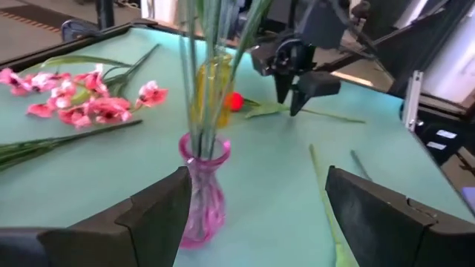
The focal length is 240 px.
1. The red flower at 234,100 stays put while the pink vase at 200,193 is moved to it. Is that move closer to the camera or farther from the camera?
Farther.
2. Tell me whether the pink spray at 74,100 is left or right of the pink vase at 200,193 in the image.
Left.
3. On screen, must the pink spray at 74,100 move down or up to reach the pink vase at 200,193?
Down.
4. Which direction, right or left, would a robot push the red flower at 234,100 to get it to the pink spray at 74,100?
Left.
